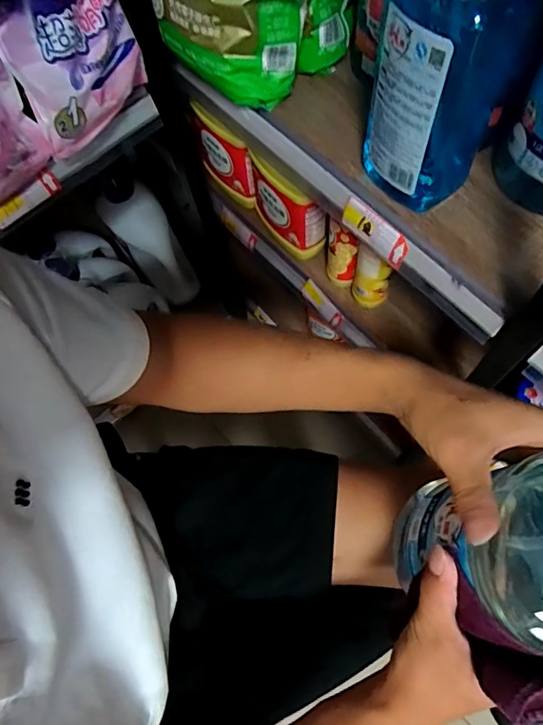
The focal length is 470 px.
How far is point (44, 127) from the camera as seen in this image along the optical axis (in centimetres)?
55.4

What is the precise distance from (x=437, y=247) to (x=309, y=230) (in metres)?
0.27

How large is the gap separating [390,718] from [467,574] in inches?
4.65

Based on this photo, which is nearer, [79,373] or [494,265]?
[79,373]

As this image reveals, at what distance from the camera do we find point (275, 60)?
55.5 cm

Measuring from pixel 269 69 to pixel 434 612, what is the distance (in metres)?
0.58

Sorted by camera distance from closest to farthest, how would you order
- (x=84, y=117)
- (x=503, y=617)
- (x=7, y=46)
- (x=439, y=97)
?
1. (x=503, y=617)
2. (x=439, y=97)
3. (x=7, y=46)
4. (x=84, y=117)

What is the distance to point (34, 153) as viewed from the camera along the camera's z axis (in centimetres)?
56.6

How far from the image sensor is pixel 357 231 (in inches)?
22.26

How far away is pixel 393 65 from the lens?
417mm

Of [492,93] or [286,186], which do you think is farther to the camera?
[286,186]

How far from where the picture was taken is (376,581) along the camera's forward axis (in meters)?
0.47

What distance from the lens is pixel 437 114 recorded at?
0.41 m

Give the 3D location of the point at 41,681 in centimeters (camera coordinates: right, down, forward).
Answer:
(-13.6, 18.9, 27.5)

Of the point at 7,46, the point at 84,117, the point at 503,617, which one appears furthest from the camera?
the point at 84,117

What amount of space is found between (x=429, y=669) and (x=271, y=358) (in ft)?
0.80

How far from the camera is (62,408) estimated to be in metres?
0.28

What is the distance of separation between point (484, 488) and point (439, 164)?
33.1 cm

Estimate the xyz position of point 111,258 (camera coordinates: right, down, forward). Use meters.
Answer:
(-0.369, -0.240, 1.111)

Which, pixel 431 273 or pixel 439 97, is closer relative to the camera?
pixel 439 97

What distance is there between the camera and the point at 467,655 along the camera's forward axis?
0.30 meters

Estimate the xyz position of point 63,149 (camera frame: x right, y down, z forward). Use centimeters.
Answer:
(-25.0, -25.6, 58.5)

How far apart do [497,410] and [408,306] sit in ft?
1.54
